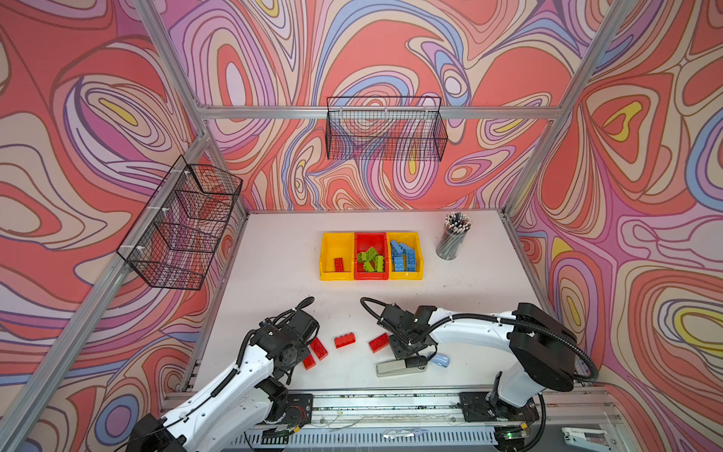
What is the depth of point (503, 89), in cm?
90.0
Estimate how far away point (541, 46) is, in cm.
81.4
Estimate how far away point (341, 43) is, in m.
0.81
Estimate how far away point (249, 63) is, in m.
0.84
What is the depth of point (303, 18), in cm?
76.6
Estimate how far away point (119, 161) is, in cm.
64.0
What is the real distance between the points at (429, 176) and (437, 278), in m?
0.43
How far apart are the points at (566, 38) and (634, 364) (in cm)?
90.4
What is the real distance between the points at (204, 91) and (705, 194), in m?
1.29
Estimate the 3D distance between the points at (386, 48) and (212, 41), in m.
0.50
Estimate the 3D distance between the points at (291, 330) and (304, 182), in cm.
70.5
